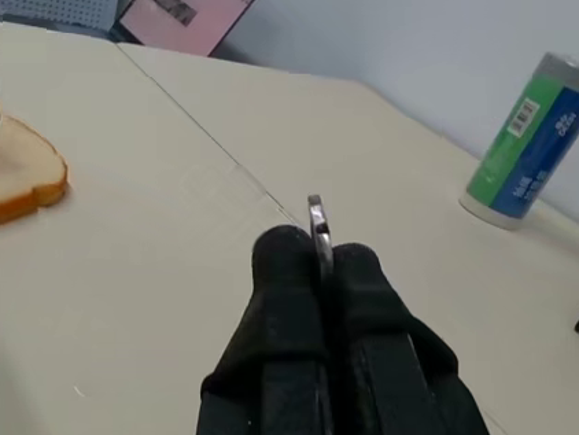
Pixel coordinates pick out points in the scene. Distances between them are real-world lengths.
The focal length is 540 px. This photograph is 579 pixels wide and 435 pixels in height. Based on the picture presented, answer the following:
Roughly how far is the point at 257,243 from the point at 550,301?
37.0 centimetres

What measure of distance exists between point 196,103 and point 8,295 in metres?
0.329

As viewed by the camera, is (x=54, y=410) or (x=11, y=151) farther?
(x=11, y=151)

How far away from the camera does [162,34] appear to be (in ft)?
3.447

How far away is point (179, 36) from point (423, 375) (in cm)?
103.8

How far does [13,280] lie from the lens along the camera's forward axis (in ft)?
0.724

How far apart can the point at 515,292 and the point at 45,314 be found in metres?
0.322

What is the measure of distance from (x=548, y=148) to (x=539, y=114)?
0.032 m

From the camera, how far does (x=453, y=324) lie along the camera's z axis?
0.326m

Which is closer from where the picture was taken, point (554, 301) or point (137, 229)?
point (137, 229)

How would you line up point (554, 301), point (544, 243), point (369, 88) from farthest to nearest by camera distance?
point (369, 88), point (544, 243), point (554, 301)

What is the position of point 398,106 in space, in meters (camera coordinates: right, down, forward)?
(0.154, -0.157, 0.781)

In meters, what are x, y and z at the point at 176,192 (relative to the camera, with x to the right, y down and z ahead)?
(-0.072, -0.015, 0.340)

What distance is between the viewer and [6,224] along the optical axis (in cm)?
25.2

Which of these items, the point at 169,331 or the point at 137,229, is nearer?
the point at 169,331

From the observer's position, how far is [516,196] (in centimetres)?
49.7

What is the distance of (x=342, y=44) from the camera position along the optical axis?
0.854 meters

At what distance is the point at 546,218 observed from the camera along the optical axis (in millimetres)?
584

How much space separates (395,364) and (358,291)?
16mm

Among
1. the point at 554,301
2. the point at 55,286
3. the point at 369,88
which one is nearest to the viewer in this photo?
the point at 55,286

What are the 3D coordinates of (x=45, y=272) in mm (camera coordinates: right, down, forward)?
(-108, 25, 233)

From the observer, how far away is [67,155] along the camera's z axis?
13.03 inches

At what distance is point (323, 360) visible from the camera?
0.065m
